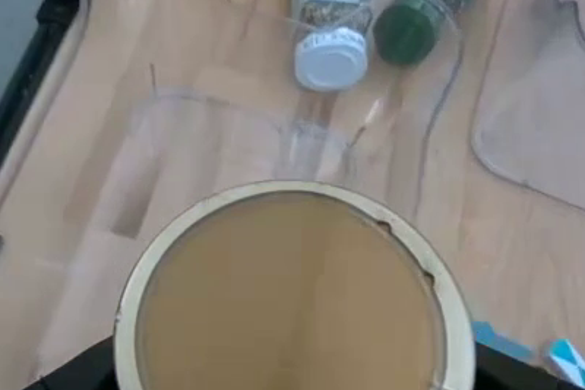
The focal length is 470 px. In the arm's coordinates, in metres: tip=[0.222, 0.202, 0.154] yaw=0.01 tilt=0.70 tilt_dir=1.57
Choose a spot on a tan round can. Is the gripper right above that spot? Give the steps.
Tan round can: at (293, 338)
Going straight down, the gripper lands at: (279, 339)
Error right in the picture ≈ 0.000 m
Error up in the picture ≈ -0.005 m
Picture right, in the arm's axes = (cos(yaw), sin(yaw)) = (cos(0.01), sin(0.01)) = (1.000, 0.010)
Picture up, in the arm's axes = (-sin(yaw), cos(yaw)) = (-0.010, 1.000)
Move = error right × picture right + error up × picture up = 0.000 × (1.000, 0.010) + (-0.005) × (-0.010, 1.000) = (0.000, -0.005) m
New position = tip + move = (0.222, 0.202) + (0.000, -0.005) = (0.222, 0.197) m
Length of the move = √(0.000² + (-0.005)²) = 0.005 m
Lined up (within 0.02 m)? 0.005 < 0.02, so yes
